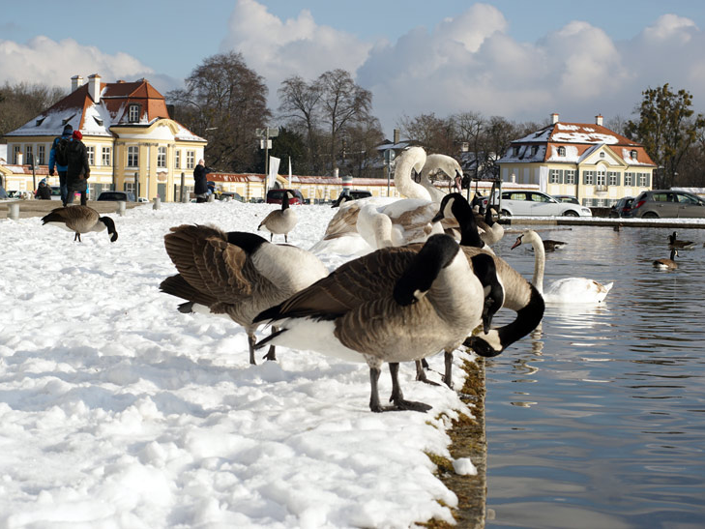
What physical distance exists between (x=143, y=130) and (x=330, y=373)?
247 ft

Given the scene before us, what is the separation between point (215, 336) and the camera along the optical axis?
266 inches

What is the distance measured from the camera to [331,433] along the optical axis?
4155 millimetres

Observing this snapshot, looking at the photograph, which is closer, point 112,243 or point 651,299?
point 651,299

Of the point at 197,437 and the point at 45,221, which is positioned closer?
the point at 197,437

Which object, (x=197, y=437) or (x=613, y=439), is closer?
(x=197, y=437)

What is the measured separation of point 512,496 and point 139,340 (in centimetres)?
312

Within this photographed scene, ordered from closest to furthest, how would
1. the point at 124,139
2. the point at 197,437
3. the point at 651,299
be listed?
the point at 197,437 < the point at 651,299 < the point at 124,139

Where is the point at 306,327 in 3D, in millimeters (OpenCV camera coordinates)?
(-244, 330, 4595)

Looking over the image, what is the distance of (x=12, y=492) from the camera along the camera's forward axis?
327 cm

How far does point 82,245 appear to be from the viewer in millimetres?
14712

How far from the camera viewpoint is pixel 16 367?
534cm

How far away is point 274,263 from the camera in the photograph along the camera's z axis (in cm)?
540

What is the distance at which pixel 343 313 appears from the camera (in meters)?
4.50

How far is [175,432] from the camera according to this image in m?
4.12

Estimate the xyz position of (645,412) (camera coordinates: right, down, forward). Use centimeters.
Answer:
(203, 102, 609)

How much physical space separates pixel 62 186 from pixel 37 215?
3412 millimetres

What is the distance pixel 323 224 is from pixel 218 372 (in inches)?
771

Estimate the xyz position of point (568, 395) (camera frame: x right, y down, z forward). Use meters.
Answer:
(1.61, 0.98, 6.58)

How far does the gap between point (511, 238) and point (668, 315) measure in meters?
18.5

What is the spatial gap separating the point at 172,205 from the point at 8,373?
97.7 feet

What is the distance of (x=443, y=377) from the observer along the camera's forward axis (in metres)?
5.74

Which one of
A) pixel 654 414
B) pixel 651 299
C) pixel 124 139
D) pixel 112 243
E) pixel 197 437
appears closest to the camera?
pixel 197 437
